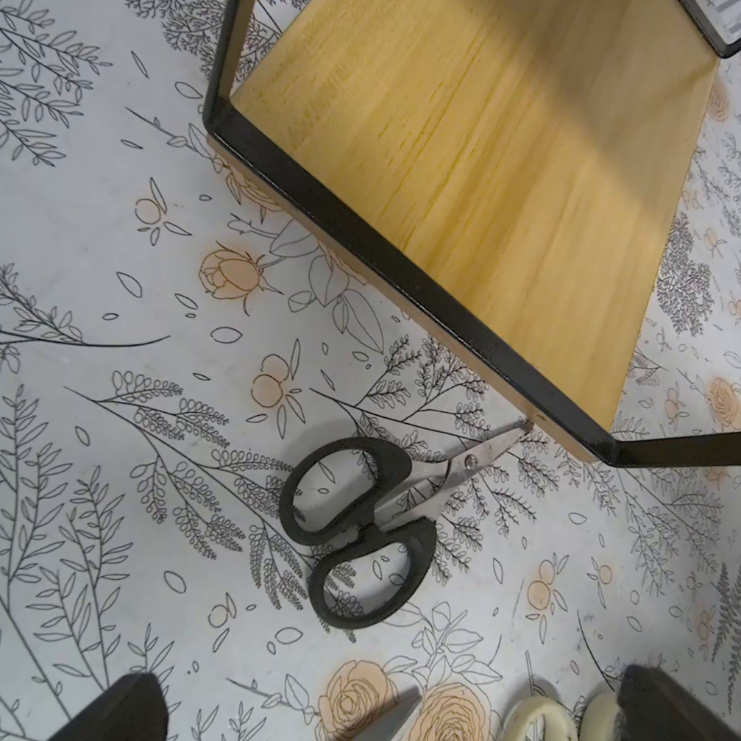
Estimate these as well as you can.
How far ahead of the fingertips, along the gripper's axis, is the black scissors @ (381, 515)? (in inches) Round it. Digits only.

3

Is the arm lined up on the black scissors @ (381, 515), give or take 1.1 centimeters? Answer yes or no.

no

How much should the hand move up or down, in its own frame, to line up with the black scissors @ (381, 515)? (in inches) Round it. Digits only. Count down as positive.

1

